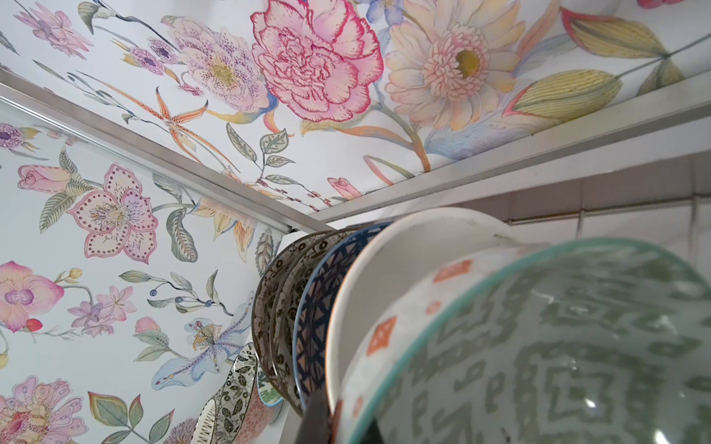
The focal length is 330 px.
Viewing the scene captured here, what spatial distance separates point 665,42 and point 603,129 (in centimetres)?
5.3

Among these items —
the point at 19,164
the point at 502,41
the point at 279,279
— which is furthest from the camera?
the point at 19,164

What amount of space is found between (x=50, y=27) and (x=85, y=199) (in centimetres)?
29.3

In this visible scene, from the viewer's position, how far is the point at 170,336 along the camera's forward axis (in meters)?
0.61

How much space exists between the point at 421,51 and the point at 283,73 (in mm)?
145

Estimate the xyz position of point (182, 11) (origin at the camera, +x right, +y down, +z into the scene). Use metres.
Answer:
(-0.164, -0.184, 0.300)

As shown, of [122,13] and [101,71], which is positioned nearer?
[122,13]

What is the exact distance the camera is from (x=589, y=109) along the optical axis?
258 mm

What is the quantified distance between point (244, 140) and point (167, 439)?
1.785 ft

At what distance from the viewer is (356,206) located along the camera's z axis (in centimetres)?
50.7

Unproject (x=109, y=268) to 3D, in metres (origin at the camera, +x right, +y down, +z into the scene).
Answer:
(-0.453, 0.080, 0.573)

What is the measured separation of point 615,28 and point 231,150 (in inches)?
18.76

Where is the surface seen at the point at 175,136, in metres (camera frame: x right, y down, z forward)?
(-0.306, -0.135, 0.536)

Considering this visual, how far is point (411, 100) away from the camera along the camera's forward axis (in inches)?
12.25

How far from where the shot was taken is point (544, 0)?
0.686ft

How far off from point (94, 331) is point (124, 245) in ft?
0.49

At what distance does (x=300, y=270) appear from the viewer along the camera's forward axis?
0.635ft

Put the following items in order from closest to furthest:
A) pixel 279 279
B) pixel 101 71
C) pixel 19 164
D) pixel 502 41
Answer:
1. pixel 279 279
2. pixel 502 41
3. pixel 101 71
4. pixel 19 164

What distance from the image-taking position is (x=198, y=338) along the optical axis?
64.0cm

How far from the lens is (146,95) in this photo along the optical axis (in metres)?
0.45

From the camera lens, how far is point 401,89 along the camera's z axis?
0.997 ft

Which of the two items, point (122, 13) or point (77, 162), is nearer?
point (122, 13)

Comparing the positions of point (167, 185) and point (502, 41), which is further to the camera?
point (167, 185)
